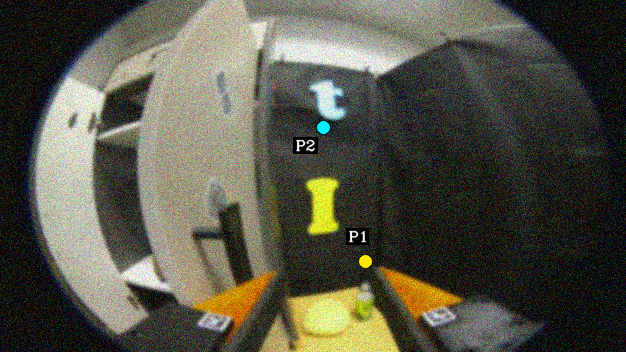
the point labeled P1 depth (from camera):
1.136 m
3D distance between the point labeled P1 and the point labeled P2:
0.991 m
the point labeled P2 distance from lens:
1.082 m
